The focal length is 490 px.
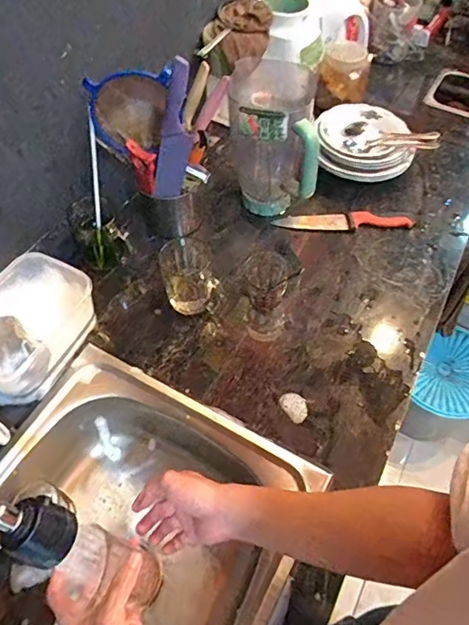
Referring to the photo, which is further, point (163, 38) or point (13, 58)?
point (163, 38)

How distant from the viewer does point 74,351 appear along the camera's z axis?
770mm

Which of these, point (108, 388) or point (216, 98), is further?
point (216, 98)

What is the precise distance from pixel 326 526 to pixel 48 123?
62.2 cm

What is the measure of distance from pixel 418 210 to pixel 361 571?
686 millimetres

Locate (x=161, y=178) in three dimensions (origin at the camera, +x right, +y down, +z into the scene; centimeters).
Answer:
(-11.5, -21.3, 76.9)

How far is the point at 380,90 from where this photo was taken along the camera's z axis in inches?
44.64

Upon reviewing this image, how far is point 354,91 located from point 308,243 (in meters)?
0.41

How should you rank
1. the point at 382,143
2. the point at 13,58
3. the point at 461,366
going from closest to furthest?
the point at 13,58, the point at 382,143, the point at 461,366

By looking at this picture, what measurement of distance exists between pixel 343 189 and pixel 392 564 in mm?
671

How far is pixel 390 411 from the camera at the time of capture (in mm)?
704

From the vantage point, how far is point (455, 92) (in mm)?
1146

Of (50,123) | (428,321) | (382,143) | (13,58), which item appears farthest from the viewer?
(382,143)

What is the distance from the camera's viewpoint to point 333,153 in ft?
2.98

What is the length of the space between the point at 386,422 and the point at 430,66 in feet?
3.24

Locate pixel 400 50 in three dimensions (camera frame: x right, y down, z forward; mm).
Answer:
(417, -658, 1179)

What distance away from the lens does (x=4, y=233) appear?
708 mm

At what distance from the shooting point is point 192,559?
2.342ft

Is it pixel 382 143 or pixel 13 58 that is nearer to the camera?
pixel 13 58

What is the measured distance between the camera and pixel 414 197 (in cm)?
94.7

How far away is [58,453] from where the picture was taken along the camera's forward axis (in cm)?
92.4

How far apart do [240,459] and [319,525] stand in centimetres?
21.1

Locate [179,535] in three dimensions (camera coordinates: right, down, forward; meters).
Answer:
(-0.066, 0.265, 0.610)
